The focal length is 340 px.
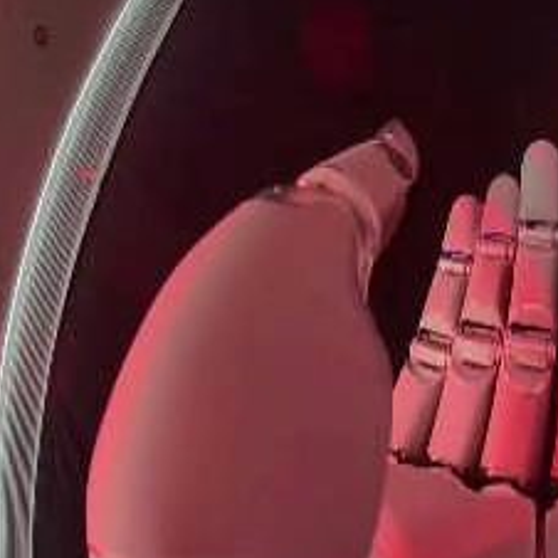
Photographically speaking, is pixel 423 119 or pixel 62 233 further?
pixel 62 233

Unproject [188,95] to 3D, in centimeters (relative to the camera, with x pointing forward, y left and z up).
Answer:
(121.8, 37.1, 56.2)

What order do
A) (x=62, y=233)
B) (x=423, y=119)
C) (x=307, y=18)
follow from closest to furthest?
1. (x=423, y=119)
2. (x=307, y=18)
3. (x=62, y=233)

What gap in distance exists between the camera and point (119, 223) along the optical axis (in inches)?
50.10

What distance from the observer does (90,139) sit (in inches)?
55.93

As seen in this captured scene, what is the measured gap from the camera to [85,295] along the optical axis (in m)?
1.322

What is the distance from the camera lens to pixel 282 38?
1000 millimetres

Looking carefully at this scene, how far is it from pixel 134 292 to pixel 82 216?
554 millimetres

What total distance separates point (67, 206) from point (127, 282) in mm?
540

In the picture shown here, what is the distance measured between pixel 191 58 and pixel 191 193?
57.9 centimetres

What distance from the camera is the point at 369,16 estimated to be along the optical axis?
0.824 metres

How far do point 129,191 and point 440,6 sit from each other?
122.0 cm

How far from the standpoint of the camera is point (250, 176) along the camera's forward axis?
933mm

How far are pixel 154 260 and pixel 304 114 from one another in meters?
0.616

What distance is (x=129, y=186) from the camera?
129.8 centimetres

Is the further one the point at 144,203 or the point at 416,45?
the point at 144,203

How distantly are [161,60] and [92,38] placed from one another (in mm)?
412

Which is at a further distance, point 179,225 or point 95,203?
point 95,203

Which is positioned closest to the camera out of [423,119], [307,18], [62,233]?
[423,119]

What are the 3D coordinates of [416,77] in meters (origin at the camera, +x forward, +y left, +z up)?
(0.702, -0.319, 0.399)

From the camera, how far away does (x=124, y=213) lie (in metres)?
1.267

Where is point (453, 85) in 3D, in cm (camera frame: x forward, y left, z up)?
(64.1, -38.8, 36.6)

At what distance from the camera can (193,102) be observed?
1184 millimetres
